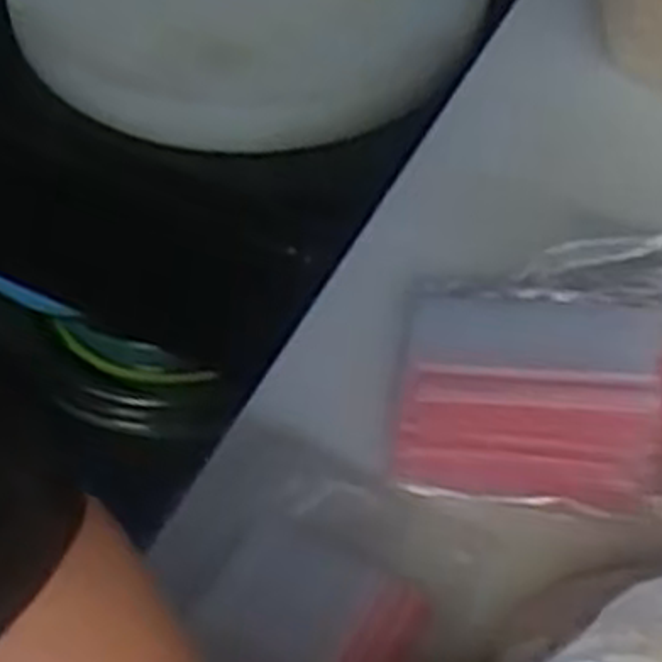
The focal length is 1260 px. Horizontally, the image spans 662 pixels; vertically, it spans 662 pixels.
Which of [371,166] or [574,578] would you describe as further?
[371,166]

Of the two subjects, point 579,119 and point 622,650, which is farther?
point 579,119

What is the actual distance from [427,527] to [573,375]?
0.121 m

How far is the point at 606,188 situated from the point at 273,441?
36.9cm

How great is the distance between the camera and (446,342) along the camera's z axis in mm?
732

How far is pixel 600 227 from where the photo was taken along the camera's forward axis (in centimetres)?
78.1

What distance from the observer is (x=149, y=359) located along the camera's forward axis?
133.9cm

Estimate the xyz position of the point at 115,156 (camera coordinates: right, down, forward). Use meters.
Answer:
(-0.172, -0.139, 1.017)

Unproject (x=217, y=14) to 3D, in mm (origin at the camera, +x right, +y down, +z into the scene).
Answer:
(-100, -278, 1124)

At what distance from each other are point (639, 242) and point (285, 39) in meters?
0.455

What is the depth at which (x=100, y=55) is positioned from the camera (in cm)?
102.7

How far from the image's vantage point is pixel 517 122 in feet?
3.068

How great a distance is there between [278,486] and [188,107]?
1.359 feet

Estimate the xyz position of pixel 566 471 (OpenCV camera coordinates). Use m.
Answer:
(0.128, 0.077, 0.680)

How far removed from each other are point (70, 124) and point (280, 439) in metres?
0.457

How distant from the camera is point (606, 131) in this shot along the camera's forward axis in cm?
91.4

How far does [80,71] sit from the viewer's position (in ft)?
3.416

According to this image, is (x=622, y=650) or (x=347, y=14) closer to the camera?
(x=622, y=650)

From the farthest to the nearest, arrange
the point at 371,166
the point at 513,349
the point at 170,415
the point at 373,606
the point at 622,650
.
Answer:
the point at 170,415, the point at 371,166, the point at 513,349, the point at 373,606, the point at 622,650

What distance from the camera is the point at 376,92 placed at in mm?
1043

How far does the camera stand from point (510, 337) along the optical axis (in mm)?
731

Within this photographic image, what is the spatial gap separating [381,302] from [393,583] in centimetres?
18.0

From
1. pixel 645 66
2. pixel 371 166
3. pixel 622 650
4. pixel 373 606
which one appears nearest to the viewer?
pixel 622 650
